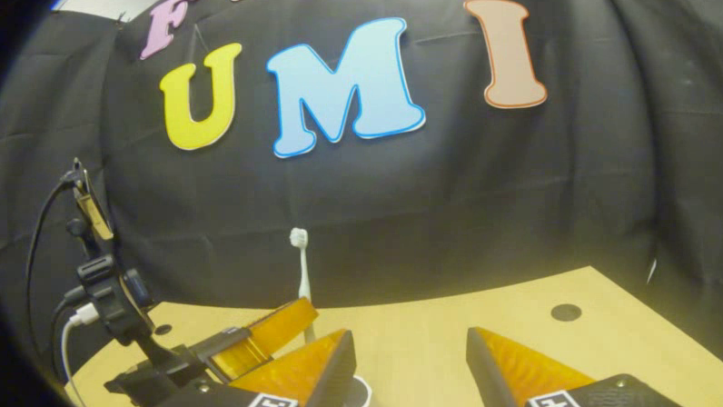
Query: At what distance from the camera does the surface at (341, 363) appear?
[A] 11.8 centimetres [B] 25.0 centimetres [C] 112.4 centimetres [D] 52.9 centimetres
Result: [A]
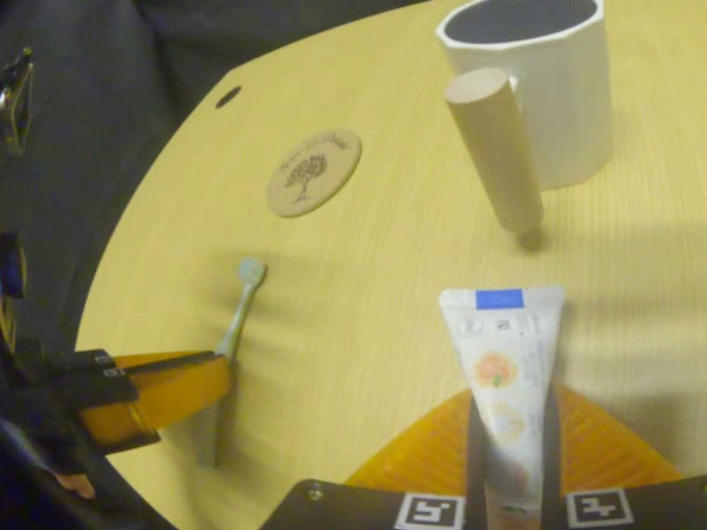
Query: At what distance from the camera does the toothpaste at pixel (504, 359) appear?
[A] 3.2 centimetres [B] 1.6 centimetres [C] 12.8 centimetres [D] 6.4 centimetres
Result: [C]
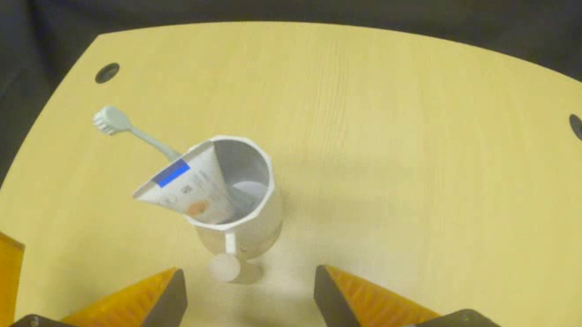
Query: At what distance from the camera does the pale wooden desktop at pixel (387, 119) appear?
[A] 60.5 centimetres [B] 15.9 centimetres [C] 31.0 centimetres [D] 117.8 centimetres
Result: [C]
